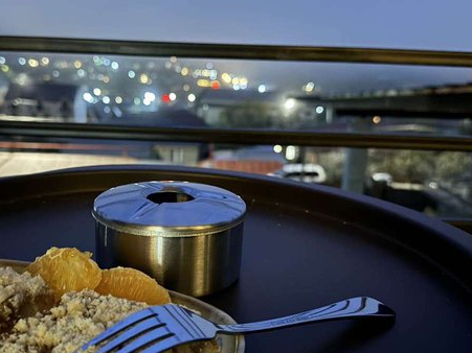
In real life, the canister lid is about 9.3cm long.
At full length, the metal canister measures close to 9.1cm.
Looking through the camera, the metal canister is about 35.1cm away.
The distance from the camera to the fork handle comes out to 32.4cm.
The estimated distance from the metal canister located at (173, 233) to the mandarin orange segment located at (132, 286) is 4.1cm.
